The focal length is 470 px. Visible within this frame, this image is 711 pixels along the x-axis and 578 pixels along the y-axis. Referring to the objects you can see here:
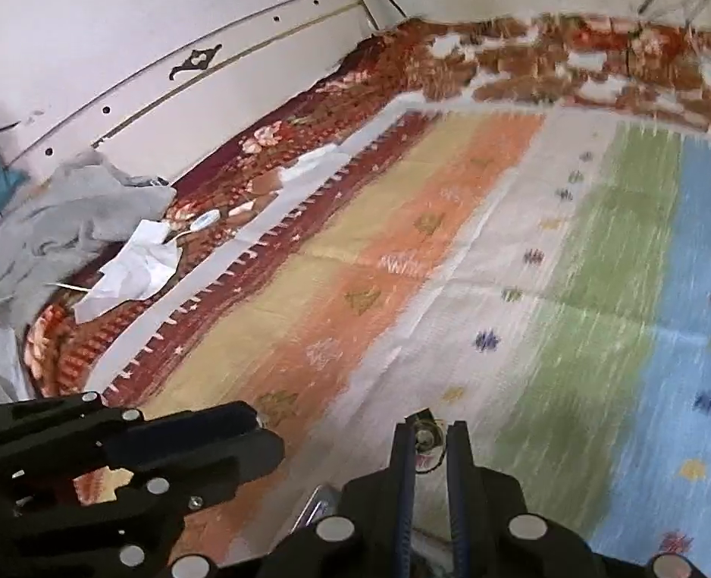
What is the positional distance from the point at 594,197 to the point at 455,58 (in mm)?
620

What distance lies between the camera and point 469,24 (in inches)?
41.11

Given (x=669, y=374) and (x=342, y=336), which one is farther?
(x=342, y=336)

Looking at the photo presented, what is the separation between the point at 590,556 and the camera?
0.062 meters

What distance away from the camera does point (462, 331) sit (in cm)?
40.1

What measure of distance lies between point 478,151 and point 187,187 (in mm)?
531

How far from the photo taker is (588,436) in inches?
11.42

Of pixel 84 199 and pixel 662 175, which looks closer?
pixel 662 175

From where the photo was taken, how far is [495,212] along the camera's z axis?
51.7 cm

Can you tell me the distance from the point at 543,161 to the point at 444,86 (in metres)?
0.382

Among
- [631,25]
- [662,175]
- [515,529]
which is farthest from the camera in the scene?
[631,25]

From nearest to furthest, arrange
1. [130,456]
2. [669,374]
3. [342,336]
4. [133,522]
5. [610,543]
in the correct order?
1. [133,522]
2. [130,456]
3. [610,543]
4. [669,374]
5. [342,336]

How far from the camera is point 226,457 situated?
14.3cm

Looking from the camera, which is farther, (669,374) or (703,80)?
(703,80)

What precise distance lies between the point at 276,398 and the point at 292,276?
0.574 feet

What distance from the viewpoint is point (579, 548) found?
65 millimetres

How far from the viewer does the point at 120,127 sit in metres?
0.850

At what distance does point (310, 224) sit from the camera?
2.032ft

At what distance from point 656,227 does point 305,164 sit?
545mm

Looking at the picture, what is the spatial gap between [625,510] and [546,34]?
104.5 cm

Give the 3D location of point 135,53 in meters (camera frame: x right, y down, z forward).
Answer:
(-0.500, -0.515, 0.846)

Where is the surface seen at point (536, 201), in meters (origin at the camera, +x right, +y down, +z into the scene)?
(0.209, -0.106, 0.513)

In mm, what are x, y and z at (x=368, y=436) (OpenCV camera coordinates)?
(8, 113, 348)
